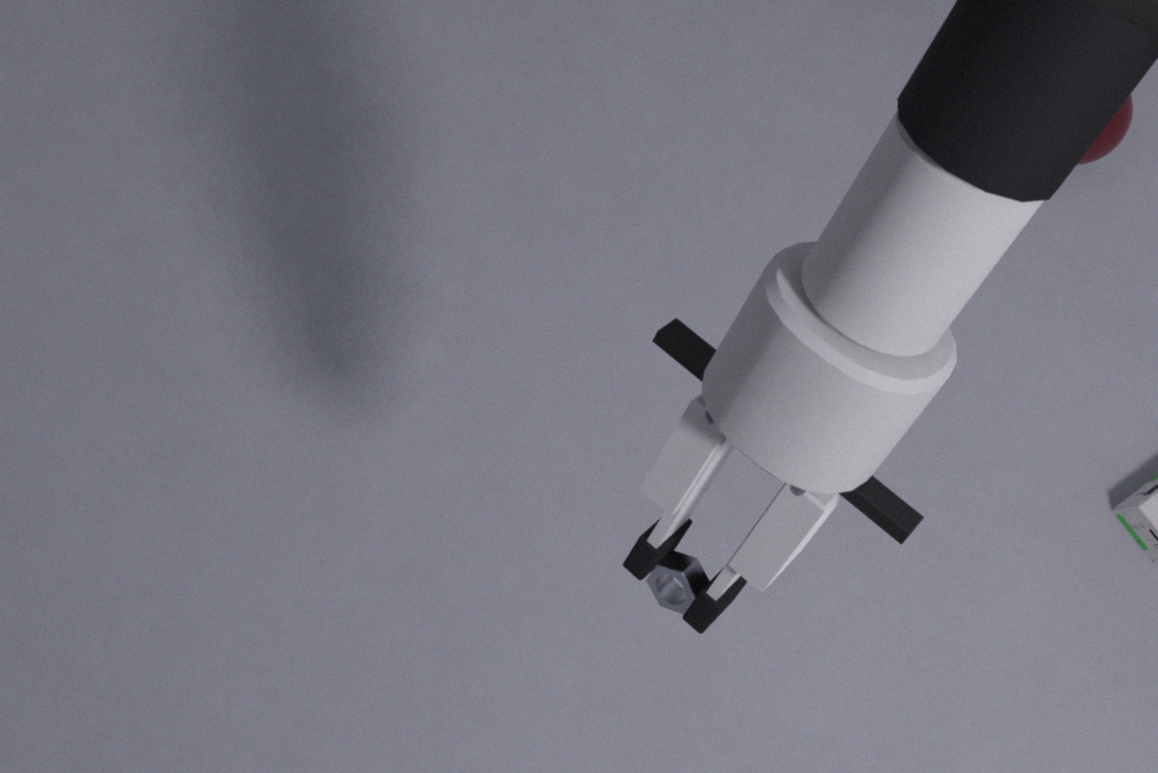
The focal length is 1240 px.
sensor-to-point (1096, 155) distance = 31.2 inches
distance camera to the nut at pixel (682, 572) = 17.5 inches
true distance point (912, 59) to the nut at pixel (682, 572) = 20.9 inches
